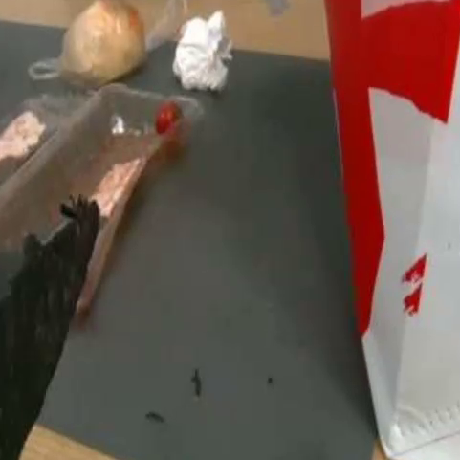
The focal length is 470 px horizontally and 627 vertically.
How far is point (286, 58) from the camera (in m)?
0.537
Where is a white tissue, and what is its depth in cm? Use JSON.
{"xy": [203, 48], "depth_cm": 47.7}
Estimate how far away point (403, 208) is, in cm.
18.7
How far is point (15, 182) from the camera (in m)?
0.345
